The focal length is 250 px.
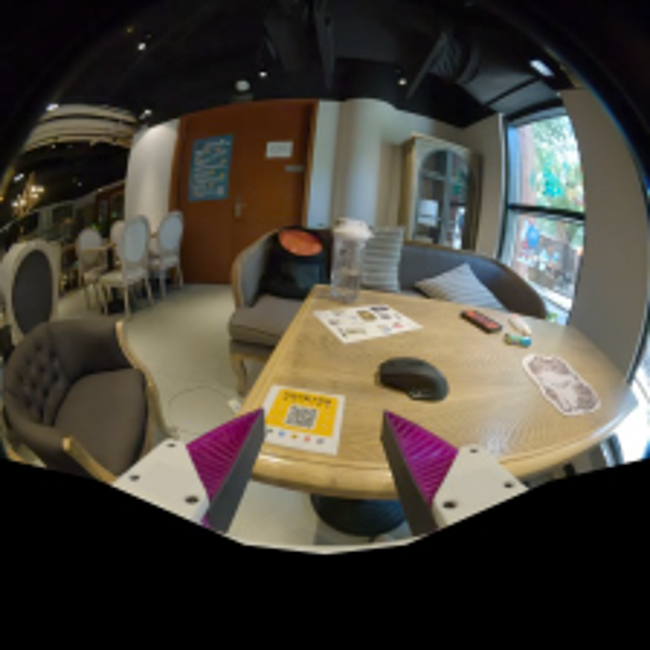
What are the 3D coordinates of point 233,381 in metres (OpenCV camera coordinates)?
(-0.574, 0.360, 1.491)

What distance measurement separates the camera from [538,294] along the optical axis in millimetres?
1169

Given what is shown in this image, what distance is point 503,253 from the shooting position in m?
1.903

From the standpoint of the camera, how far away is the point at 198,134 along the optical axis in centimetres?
218.3

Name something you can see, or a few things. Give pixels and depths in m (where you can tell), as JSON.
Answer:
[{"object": "dark oval mouse", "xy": [413, 378], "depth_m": 0.356}, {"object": "round wooden table", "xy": [349, 372], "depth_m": 0.406}, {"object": "grey armchair", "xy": [71, 387]}, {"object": "QR code", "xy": [303, 416], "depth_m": 0.311}, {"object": "card", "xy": [561, 384]}]

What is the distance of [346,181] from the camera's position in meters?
2.373

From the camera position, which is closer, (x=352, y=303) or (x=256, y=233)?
(x=352, y=303)

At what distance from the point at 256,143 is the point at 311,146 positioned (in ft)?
2.198

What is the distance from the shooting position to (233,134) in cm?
222.0

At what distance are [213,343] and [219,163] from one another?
218.2cm

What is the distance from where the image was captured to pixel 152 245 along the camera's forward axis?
2.343 metres

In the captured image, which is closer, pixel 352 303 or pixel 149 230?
pixel 352 303

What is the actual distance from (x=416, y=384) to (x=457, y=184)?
2.585 meters

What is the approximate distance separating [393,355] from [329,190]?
256.1 centimetres

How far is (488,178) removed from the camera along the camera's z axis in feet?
5.852

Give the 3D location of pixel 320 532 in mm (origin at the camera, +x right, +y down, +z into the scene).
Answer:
(-19, 809, 729)

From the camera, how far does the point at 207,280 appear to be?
3.077 meters

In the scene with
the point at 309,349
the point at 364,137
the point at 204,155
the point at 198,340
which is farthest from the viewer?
the point at 204,155
